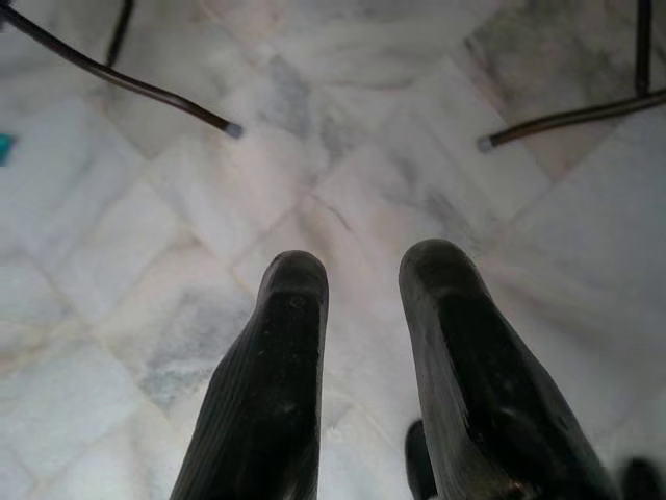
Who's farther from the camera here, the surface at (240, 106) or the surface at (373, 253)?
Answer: surface at (240, 106)
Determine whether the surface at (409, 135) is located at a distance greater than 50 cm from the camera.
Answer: yes
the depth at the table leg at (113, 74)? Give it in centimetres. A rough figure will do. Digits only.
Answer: 71
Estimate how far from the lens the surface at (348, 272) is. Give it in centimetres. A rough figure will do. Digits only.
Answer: 71
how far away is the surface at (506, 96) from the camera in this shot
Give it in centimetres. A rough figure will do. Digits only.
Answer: 80
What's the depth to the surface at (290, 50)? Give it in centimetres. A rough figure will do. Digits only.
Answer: 85
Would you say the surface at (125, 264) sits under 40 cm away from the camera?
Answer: no
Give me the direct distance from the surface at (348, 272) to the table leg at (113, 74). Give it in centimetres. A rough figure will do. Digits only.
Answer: 52
